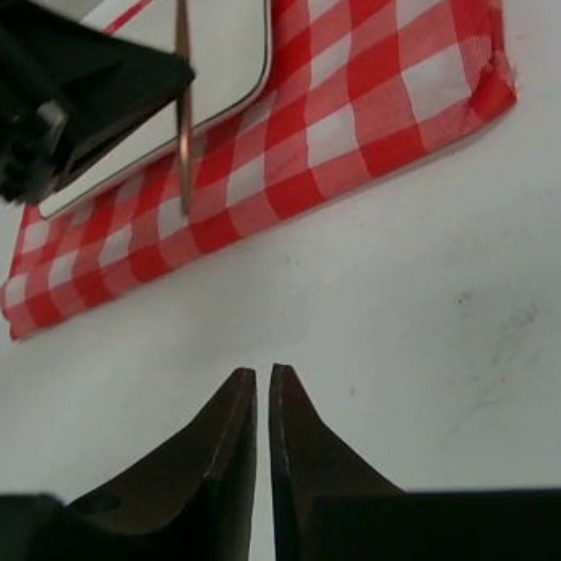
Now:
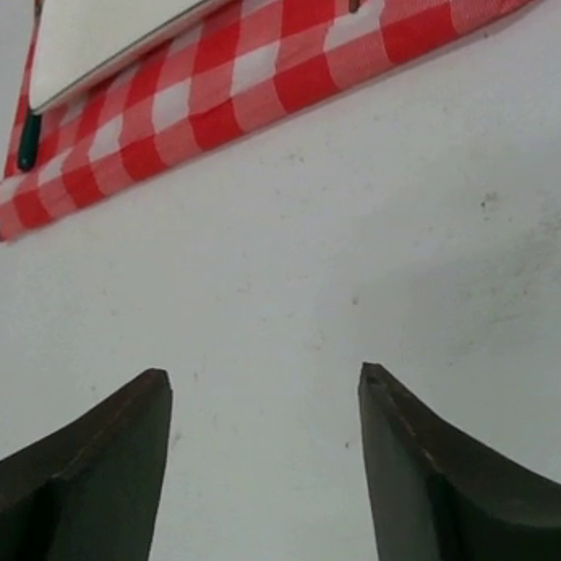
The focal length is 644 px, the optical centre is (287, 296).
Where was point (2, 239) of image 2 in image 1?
[14, 337]
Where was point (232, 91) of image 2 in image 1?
[228, 201]
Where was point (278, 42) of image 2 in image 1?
[262, 158]
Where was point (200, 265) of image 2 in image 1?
[207, 360]
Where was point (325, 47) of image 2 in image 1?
[309, 163]
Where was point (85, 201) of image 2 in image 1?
[94, 302]
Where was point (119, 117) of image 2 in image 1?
[128, 225]
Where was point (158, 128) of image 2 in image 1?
[163, 235]
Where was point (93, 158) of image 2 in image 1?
[103, 262]
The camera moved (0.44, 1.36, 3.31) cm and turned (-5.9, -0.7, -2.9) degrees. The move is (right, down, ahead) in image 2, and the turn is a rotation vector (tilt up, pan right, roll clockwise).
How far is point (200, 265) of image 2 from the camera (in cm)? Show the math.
In image 1: (207, 360)
Lens distortion: small
Without the rotation = (207, 360) rotated by (5.9, 0.7, 2.9) degrees = (214, 290)
Parallax in y = 290 - 265 = 25 px
Pixels from centre = 290 - 296 = -6 px
Depth = (focal length * move down - pixels from centre * move ahead) / parallax = (644 * 1.36 - (-6) * 3.31) / 25 = (875.84 - (-19.86)) / 25 = 895.7 / 25 = 35.8 cm
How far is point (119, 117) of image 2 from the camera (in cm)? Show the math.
In image 1: (128, 225)
Lens distortion: small
Without the rotation = (128, 225) rotated by (5.9, 0.7, 2.9) degrees = (139, 149)
Parallax in y = 149 - 117 = 32 px
Pixels from centre = 149 - 296 = -147 px
Depth = (focal length * move down - pixels from centre * move ahead) / parallax = (644 * 1.36 - (-147) * 3.31) / 32 = (875.84 - (-486.57)) / 32 = 1362.41 / 32 = 42.6 cm
